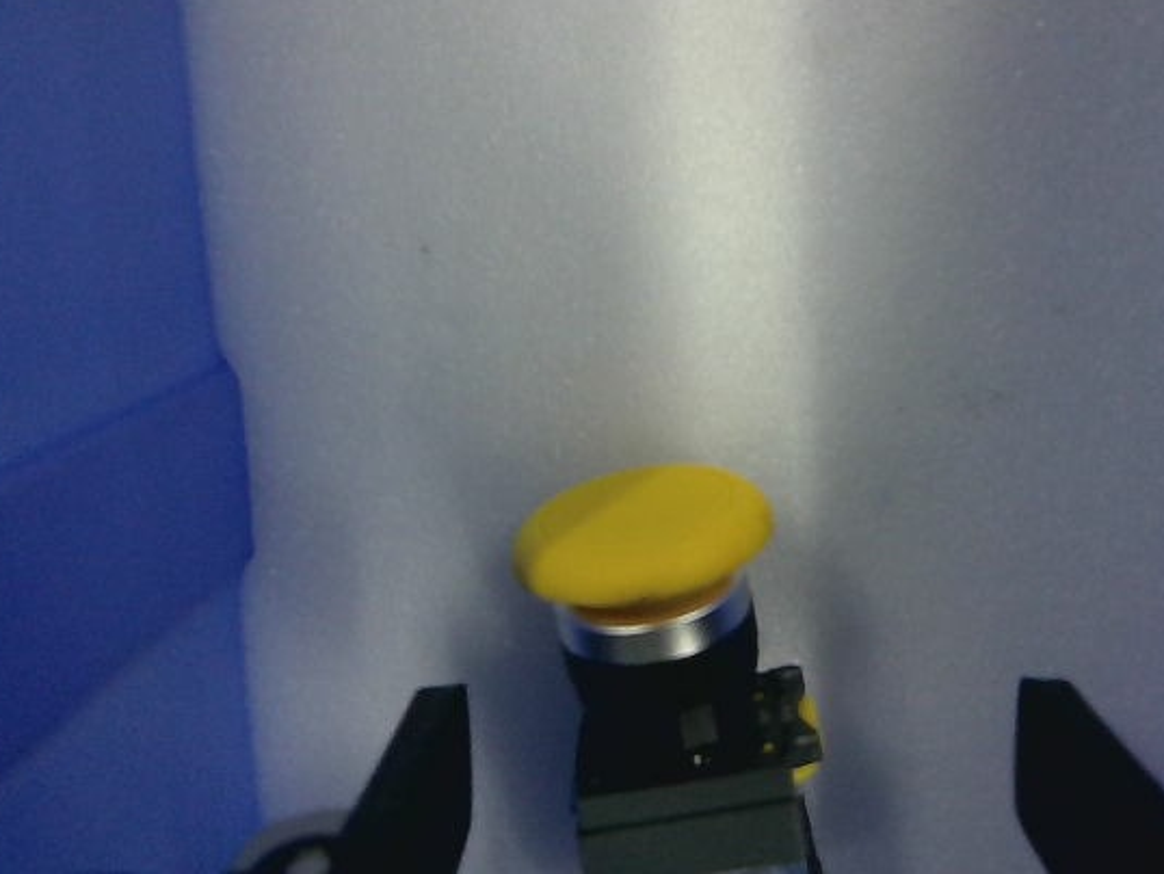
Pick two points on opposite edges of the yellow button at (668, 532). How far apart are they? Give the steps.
True size ≈ 3.8 cm
Edge pixels: (516, 556), (770, 517)
Apparent size = √((770 − 516)² + (556 − 517)²) = 257 px
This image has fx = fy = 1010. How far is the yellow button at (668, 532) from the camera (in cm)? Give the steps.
Depth = focal length × true size / apparent size = 1010 × 3.8 / 257 = 14.9 cm
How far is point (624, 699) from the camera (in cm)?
14.3
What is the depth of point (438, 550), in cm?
16.9
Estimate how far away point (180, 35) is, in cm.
15.1
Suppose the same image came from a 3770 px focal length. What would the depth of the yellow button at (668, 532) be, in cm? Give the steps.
Depth = focal length × true size / apparent size = 3770 × 3.8 / 257 = 55.7 cm
